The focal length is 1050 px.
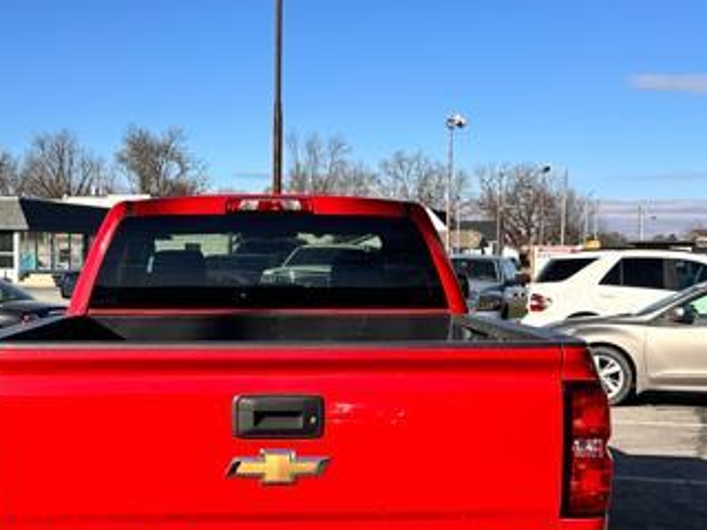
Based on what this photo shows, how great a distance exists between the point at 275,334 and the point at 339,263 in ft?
1.60

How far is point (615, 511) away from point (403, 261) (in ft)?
9.69

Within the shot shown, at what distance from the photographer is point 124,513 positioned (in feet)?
9.77

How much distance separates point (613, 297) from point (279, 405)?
13971 mm

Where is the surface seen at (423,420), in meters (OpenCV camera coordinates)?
(0.20, 0.45, 3.02)

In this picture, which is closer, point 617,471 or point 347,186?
point 617,471

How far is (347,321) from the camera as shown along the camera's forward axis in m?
4.83

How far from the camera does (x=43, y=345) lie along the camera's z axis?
295cm

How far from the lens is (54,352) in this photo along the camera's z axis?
2933mm

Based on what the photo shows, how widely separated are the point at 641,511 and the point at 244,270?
3.51m

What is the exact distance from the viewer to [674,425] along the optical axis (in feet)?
35.3

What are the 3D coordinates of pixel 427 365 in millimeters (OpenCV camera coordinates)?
(212, 291, 3032)

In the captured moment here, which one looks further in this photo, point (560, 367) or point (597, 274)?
point (597, 274)

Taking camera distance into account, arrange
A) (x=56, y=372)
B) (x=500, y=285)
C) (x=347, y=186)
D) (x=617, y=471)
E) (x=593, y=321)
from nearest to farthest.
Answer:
1. (x=56, y=372)
2. (x=617, y=471)
3. (x=593, y=321)
4. (x=500, y=285)
5. (x=347, y=186)

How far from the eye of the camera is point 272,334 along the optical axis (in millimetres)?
4794

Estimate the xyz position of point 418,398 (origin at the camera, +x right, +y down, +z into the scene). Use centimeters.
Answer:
(19, 38, 302)

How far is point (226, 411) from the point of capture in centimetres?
297

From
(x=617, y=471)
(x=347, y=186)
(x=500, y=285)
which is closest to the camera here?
(x=617, y=471)

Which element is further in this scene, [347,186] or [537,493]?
[347,186]

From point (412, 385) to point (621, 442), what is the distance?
7.17 meters

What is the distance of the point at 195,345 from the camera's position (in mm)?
3012

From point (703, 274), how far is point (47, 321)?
43.9 feet

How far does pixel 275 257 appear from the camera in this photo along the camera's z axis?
5049mm
